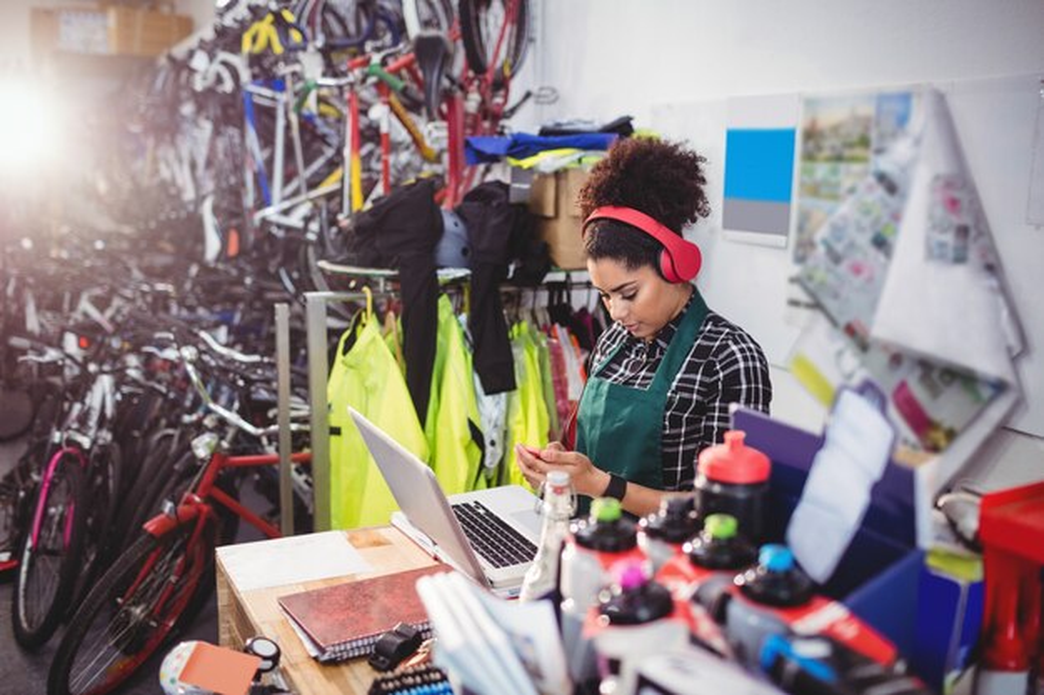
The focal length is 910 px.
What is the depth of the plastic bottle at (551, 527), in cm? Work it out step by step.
Edges: (562, 470), (535, 600)
Real span: about 17.1 cm
Apparent span = sqrt((562 - 535)^2 + (600 - 470)^2) = 133 px
Depth = focal length * real span / apparent span = 910 * 17.1 / 133 = 117.0 cm
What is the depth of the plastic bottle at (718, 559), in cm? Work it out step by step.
Edges: (738, 524), (692, 598)
Real span: about 8.7 cm
Apparent span = sqrt((738 - 692)^2 + (598 - 524)^2) = 87 px
Depth = focal length * real span / apparent span = 910 * 8.7 / 87 = 91.0 cm
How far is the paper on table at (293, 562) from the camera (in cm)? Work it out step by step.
Edges: (223, 570), (359, 551)
Real span: about 26.4 cm
Apparent span = sqrt((359 - 223)^2 + (570 - 551)^2) = 137 px
Depth = focal length * real span / apparent span = 910 * 26.4 / 137 = 175.4 cm
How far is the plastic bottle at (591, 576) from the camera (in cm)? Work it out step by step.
Edges: (633, 523), (572, 682)
Real span: about 17.4 cm
Apparent span = sqrt((633 - 572)^2 + (682 - 523)^2) = 170 px
Depth = focal length * real span / apparent span = 910 * 17.4 / 170 = 93.1 cm
